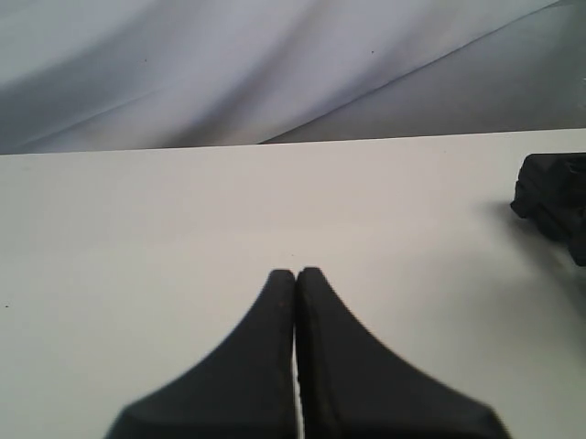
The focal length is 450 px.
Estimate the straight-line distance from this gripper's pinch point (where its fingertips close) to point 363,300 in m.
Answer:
0.28

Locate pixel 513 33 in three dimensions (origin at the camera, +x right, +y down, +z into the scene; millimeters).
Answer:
(419, -314, 861)

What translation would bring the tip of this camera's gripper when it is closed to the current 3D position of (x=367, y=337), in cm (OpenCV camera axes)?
(1.2, -0.7, -3.7)

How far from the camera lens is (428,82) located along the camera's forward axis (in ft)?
2.98

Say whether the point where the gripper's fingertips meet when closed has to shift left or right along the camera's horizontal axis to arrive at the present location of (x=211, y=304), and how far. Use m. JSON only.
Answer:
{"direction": "left", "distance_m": 0.071}

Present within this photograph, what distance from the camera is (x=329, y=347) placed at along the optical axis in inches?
3.06

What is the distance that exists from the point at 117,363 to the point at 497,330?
0.29 meters

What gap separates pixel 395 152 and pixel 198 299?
1.186 ft

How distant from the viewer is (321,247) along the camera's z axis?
45.4 cm

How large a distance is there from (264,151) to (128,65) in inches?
15.34

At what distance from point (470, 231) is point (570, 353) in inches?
6.08

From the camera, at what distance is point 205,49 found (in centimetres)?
85.5

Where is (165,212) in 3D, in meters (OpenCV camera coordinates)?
(-0.148, 0.016, 0.528)

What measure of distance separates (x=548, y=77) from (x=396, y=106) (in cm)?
29.9

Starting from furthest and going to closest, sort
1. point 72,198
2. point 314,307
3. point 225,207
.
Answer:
1. point 72,198
2. point 225,207
3. point 314,307

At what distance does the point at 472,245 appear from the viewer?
1.456 ft

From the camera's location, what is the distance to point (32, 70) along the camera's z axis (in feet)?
2.86

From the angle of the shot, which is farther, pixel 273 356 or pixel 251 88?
pixel 251 88

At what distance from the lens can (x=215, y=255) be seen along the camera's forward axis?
17.78 inches

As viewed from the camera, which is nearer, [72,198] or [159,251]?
[159,251]

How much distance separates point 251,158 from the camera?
0.64m

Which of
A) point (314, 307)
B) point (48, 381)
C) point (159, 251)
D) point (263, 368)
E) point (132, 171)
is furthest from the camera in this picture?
point (132, 171)

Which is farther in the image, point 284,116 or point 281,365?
point 284,116

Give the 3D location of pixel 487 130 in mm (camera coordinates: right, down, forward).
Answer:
(418, -147, 969)

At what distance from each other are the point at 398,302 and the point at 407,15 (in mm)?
632

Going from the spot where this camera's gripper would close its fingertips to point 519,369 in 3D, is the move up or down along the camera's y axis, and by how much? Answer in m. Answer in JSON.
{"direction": "down", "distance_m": 0.089}

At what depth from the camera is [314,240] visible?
0.47 meters
